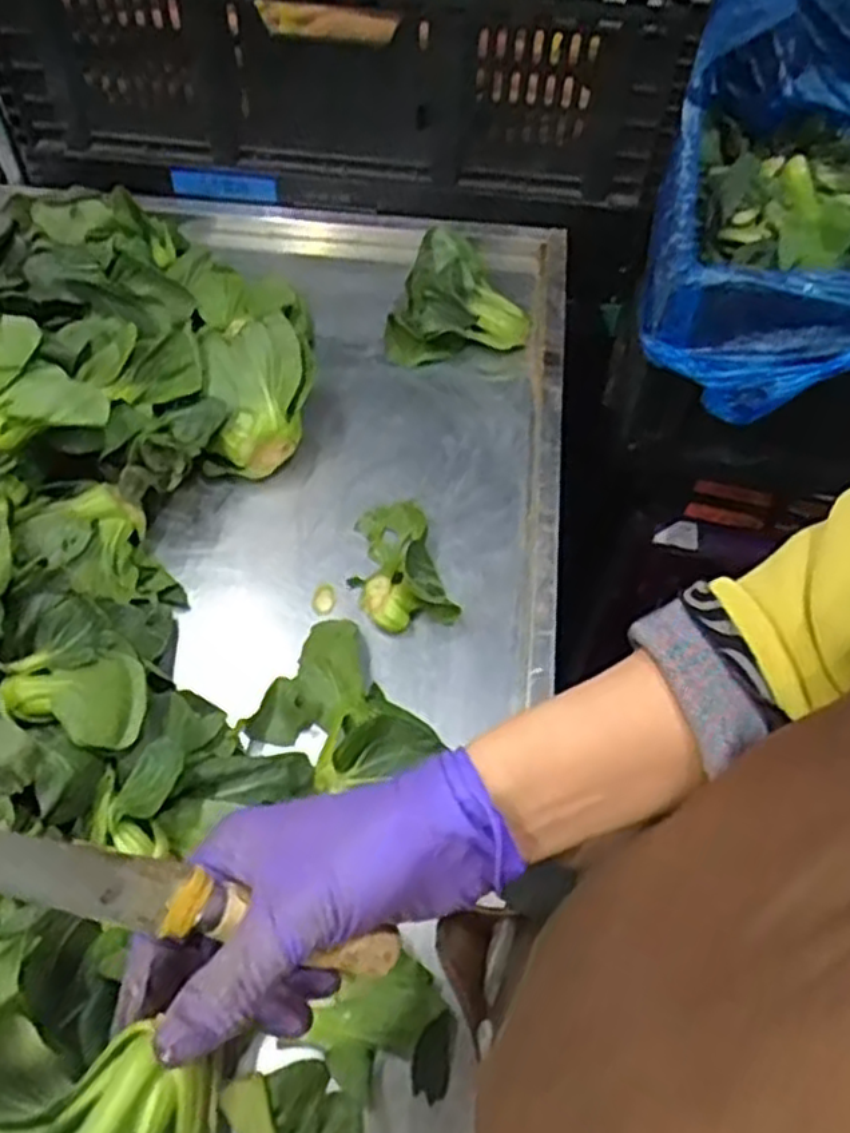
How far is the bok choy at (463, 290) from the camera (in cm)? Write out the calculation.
Edges: (386, 320), (530, 320)
Real size ≈ 12.6 cm
Apparent size = 530 - 386 = 144 px
Focal length ≈ 900 px
Distance = focal length × real size / apparent size = 900 × 12.6 / 144 = 78.8 cm
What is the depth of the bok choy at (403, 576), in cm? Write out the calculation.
Edges: (366, 511), (409, 627)
Real size ≈ 9.2 cm
Apparent size = √((409 - 366)² + (627 - 511)²) = 124 px
Distance = focal length × real size / apparent size = 900 × 9.2 / 124 = 66.8 cm
